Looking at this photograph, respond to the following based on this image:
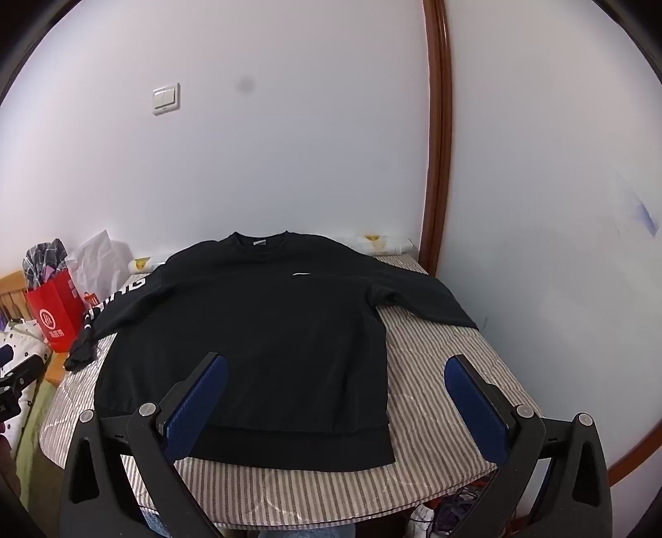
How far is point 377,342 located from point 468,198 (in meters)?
0.499

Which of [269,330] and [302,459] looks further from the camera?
[269,330]

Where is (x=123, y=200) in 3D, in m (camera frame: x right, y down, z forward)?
(-0.665, -0.253, 0.562)

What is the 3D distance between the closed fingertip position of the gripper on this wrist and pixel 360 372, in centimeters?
24.7

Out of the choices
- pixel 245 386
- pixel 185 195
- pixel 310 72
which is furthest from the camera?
pixel 185 195

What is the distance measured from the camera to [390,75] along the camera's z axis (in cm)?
56.9

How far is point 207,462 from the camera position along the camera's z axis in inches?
8.82

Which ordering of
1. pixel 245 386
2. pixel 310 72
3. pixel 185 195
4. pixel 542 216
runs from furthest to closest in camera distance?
pixel 185 195 > pixel 310 72 > pixel 542 216 > pixel 245 386

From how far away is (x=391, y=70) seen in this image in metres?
0.560

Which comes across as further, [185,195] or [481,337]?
[185,195]

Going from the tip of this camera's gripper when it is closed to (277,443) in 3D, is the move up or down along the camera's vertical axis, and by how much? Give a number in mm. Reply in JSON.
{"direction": "down", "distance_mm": 161}

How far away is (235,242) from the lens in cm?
67.4

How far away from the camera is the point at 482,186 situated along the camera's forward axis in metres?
0.556

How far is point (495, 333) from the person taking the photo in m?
0.556

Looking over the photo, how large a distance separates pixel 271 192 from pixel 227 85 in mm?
356

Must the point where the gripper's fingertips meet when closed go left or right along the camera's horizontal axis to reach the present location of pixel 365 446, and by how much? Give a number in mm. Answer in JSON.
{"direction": "right", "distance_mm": 33}

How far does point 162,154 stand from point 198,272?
373 millimetres

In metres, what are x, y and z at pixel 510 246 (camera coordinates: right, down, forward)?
(0.403, -0.080, 0.491)

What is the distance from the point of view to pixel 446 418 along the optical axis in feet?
0.972

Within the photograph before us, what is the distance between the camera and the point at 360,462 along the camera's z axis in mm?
244

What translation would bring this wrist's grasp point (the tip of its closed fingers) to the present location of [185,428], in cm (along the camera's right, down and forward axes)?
(-5.1, 1.3, -6.5)

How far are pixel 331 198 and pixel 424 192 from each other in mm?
310

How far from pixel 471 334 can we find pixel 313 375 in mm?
319

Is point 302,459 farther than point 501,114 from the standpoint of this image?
No

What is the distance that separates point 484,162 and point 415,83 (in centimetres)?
34.1

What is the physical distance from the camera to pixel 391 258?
0.752 meters

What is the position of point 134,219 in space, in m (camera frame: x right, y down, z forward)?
(-0.633, -0.194, 0.600)
